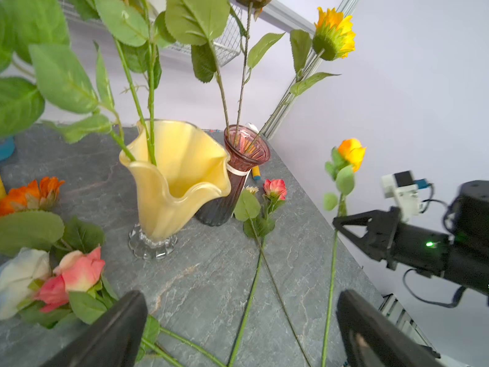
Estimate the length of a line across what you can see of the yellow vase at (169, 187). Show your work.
Physical size ≈ 12.3 cm
Edge pixels: (137, 191), (229, 181)
Size in pixels = √((229 − 137)² + (191 − 181)²) = 93 px
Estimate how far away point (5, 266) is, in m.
0.260
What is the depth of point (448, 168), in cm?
52.1
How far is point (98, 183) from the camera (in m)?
0.441
